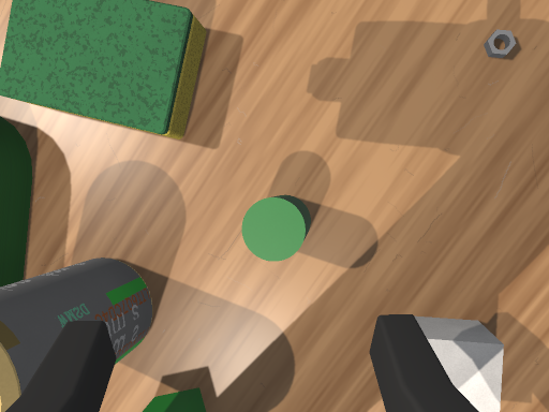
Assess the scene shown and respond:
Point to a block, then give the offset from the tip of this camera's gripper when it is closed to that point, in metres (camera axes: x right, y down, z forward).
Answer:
(468, 358), offset (0.104, 0.048, 0.118)

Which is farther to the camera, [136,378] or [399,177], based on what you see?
[136,378]

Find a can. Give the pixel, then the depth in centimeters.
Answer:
[60,303], 19.3 centimeters

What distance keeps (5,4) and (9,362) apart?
0.241m

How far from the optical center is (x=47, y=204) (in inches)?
10.89

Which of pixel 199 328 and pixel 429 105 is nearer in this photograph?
pixel 429 105

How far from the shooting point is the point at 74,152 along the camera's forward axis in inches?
10.71

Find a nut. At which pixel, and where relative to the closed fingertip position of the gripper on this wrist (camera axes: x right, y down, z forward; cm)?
(505,38), offset (13.5, -12.2, 13.8)

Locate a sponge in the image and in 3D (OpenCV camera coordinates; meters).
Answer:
[105, 60], at (-0.096, -0.082, 0.233)

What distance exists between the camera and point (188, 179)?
0.859ft

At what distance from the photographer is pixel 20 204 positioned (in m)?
0.270

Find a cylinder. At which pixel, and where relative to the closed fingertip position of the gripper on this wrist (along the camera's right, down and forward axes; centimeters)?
[276, 227], offset (0.7, -1.8, 11.5)

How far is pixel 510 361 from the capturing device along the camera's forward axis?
24.0cm

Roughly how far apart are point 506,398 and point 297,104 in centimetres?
21.3

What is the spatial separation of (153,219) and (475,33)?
8.76 inches

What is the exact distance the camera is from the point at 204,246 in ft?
0.861

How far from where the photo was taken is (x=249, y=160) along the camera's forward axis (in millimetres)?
256

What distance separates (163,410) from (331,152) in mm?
186

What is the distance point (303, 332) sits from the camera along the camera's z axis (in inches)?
10.08

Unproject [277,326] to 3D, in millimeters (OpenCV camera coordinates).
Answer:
(2, 76, 258)

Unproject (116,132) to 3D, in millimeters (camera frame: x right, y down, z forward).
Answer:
(-103, -48, 267)
